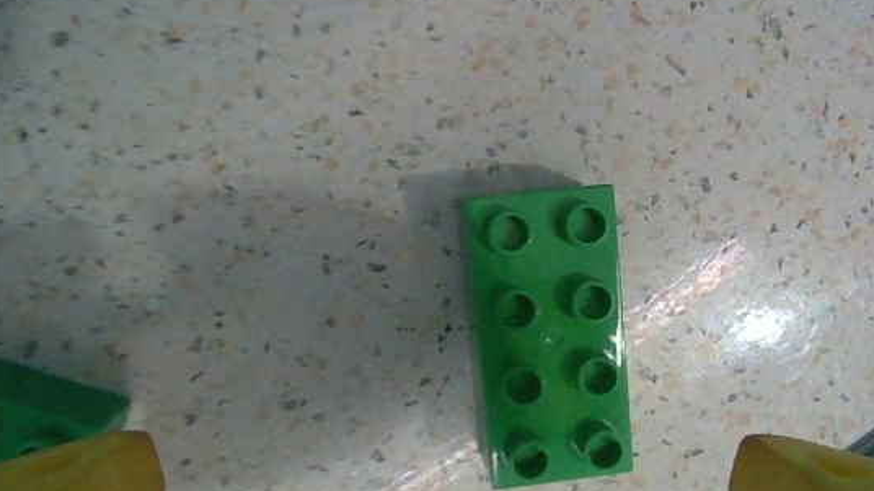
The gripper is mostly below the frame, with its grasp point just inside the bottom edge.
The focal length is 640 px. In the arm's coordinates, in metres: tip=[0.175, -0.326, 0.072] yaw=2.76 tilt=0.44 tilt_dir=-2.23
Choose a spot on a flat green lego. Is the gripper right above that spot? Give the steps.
Flat green lego: pixel (548, 335)
Going straight down, the gripper lands at: (413, 366)
Offset right in the image ≈ 0.027 m
Offset up in the image ≈ 0.011 m
Image right, in the arm's axes = (cos(yaw), sin(yaw)) = (cos(2.76), sin(2.76)) = (-0.928, 0.372)
Image up, in the arm's axes = (-sin(yaw), cos(yaw)) = (-0.372, -0.928)
Move = offset right × image right + offset up × image up = 0.027 × (-0.928, 0.372) + 0.011 × (-0.372, -0.928) = (-0.029, 0.000) m
Target = tip + move = (0.175, -0.326) + (-0.029, 0.000) = (0.146, -0.326) m
Length of the move = √((-0.029)² + 0.000²) = 0.029 m
Lined up (within 0.02 m)? 0.029 ≥ 0.02, so no
